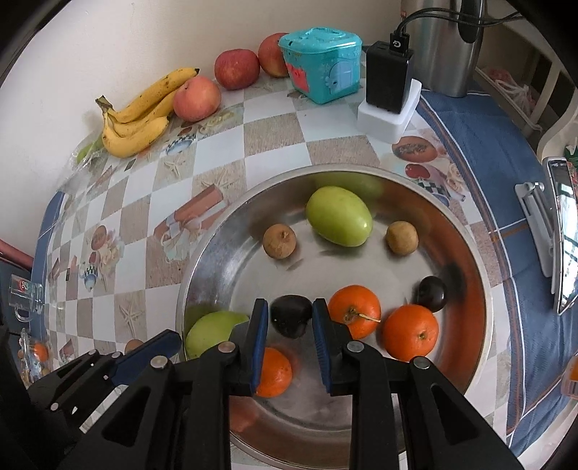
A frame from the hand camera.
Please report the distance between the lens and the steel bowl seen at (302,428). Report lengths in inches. Roughly 5.1 in.
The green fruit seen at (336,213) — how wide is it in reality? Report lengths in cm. Somewhere near 4.9 cm.
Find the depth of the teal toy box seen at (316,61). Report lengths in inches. The depth is 6.6 in.
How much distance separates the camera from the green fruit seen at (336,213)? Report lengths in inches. Roughly 5.7 in from the viewpoint.
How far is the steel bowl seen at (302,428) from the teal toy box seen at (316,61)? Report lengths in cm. ~33.5 cm
